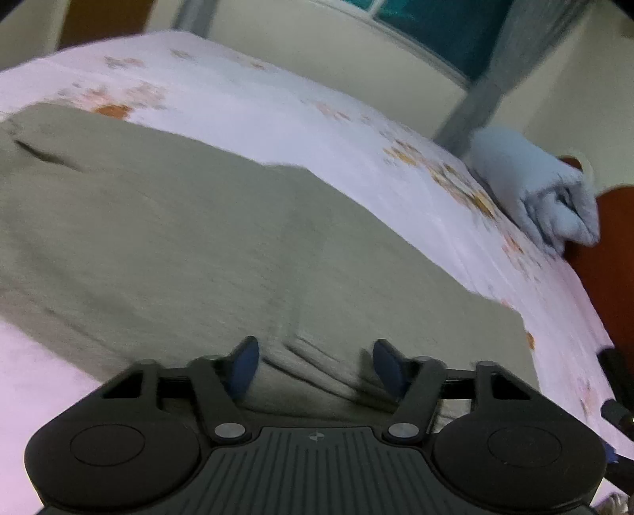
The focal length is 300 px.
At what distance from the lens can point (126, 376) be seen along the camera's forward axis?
7.8cm

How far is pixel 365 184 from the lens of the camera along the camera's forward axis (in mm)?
403

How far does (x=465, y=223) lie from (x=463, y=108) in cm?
145.2

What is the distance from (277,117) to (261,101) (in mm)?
91

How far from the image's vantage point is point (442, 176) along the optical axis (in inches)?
28.15

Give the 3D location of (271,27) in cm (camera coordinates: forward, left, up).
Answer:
(119.4, 25.5, 136.0)

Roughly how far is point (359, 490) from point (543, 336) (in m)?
0.486

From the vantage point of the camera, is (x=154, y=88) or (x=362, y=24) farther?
(x=362, y=24)

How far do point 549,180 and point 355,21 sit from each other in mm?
1315

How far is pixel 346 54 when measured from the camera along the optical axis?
4.313 feet

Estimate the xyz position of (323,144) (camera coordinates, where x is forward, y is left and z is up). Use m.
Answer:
(0.453, -0.008, 0.212)

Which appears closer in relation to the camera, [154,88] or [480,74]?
[154,88]

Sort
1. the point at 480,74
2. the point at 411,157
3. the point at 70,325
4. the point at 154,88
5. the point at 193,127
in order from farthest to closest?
the point at 480,74 → the point at 411,157 → the point at 154,88 → the point at 193,127 → the point at 70,325

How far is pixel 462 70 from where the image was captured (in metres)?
1.381

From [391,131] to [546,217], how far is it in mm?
642

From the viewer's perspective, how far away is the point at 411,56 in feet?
4.309

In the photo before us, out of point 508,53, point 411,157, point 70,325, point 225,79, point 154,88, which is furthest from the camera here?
point 508,53

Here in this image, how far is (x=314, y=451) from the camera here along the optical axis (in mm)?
56

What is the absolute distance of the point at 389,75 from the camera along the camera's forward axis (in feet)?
4.573

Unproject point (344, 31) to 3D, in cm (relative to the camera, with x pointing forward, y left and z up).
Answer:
(122.5, -14.8, 134.0)

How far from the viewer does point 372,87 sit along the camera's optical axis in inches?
56.79

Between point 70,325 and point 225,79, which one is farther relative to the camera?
point 225,79

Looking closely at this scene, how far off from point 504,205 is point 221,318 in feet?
3.542
